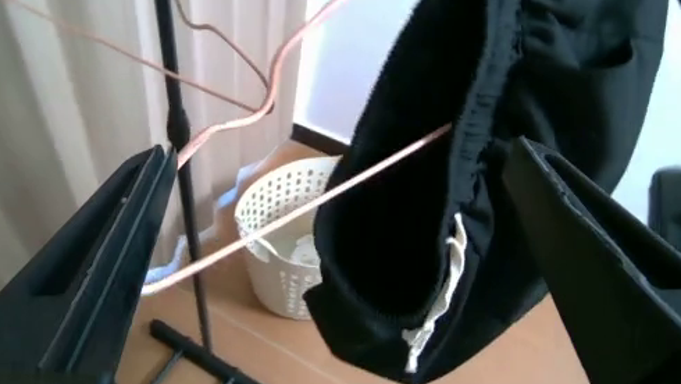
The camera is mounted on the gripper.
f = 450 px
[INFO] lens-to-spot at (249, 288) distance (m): 1.5
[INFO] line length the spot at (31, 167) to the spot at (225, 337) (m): 0.8
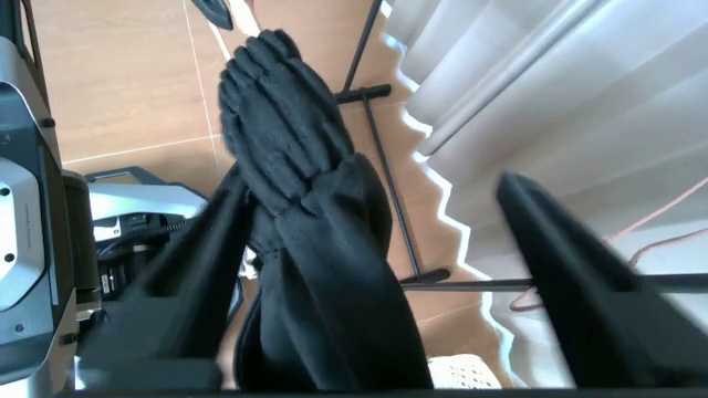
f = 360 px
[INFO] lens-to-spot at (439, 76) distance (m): 1.2
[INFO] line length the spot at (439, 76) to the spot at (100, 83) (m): 1.1
